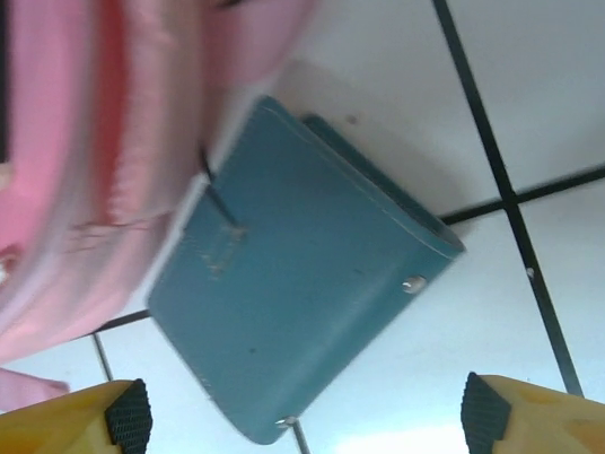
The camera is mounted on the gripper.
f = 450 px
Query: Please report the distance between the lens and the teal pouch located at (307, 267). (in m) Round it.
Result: Depth: 0.15 m.
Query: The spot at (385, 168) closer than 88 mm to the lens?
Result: No.
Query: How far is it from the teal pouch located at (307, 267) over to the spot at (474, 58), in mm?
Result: I'd say 81 mm.
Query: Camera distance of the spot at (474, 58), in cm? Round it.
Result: 13 cm from the camera.
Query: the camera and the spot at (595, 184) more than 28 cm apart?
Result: No.
